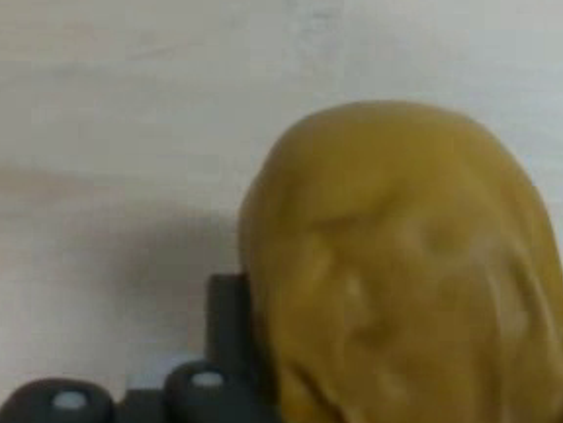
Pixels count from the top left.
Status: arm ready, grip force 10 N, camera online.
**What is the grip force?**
10 N

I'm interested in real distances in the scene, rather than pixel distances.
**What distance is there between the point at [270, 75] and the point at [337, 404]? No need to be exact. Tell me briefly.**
Somewhere around 124 millimeters.

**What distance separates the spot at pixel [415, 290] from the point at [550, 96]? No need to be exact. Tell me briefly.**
Estimated: 129 millimeters.

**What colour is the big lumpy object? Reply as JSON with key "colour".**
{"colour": "mustard yellow"}

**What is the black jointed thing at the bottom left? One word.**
Gripper

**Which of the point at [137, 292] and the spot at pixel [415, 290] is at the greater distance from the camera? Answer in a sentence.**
That's the point at [137, 292].

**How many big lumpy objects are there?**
There is one big lumpy object.

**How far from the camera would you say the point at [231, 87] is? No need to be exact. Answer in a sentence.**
The depth is 254 millimeters.

